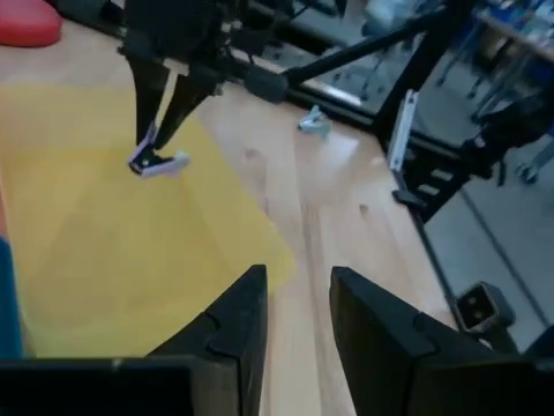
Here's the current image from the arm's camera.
Prompt: is the camera less than 100 cm away from the point at 379,222
(Y/N)
Response: Y.

Prompt: How far back from the lens is the point at 529,187 in centimetres?
Response: Around 381.1 cm.

Prompt: Q: distance between the point at 547,213 and the point at 114,294 in centimetres?
Response: Around 412.1 cm.

Prompt: What's the distance to the point at 547,213 from the camera position in centimetres?
Response: Around 348.7 cm.

Prompt: Distance of the point at 474,50 relative to the point at 481,158 in centimetres?
Response: Around 567.9 cm.

